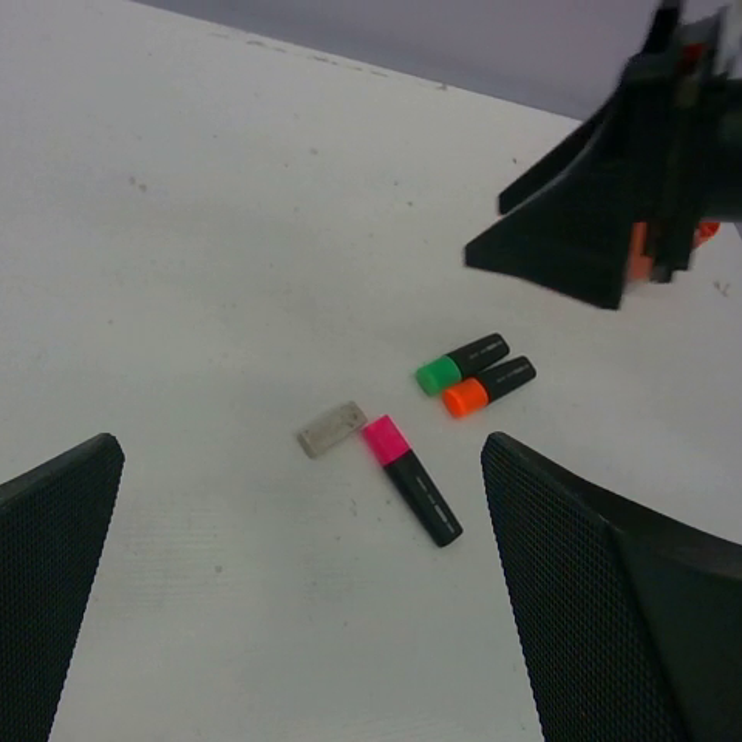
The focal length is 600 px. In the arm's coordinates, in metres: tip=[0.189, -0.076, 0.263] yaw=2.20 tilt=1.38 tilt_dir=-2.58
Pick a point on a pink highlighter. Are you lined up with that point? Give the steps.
Pink highlighter: at (396, 456)
Going straight down, the gripper lands at: (166, 622)
Error right in the image ≈ 0.151 m
Error up in the image ≈ 0.121 m
Image right, in the arm's axes = (cos(yaw), sin(yaw)) = (cos(2.20), sin(2.20)) = (-0.589, 0.808)
Image up, in the arm's axes = (-sin(yaw), cos(yaw)) = (-0.808, -0.589)
Move = error right × image right + error up × image up = 0.151 × (-0.589, 0.808) + 0.121 × (-0.808, -0.589) = (-0.187, 0.051) m
New position = tip + move = (0.189, -0.076) + (-0.187, 0.051) = (0.002, -0.025) m
Distance to move = √((-0.187)² + 0.051²) = 0.194 m
Lined up (within 0.02 m)? 0.194 ≥ 0.02, so no
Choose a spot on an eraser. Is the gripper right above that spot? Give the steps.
Eraser: at (330, 428)
Going straight down, the gripper lands at: (166, 622)
Error right in the image ≈ 0.100 m
Error up in the image ≈ 0.137 m
Image right, in the arm's axes = (cos(yaw), sin(yaw)) = (cos(2.20), sin(2.20)) = (-0.589, 0.808)
Image up, in the arm's axes = (-sin(yaw), cos(yaw)) = (-0.808, -0.589)
Move = error right × image right + error up × image up = 0.100 × (-0.589, 0.808) + 0.137 × (-0.808, -0.589) = (-0.170, 0.000) m
New position = tip + move = (0.189, -0.076) + (-0.170, 0.000) = (0.019, -0.076) m
Distance to move = √((-0.170)² + 0.000²) = 0.170 m
Lined up (within 0.02 m)? 0.170 ≥ 0.02, so no
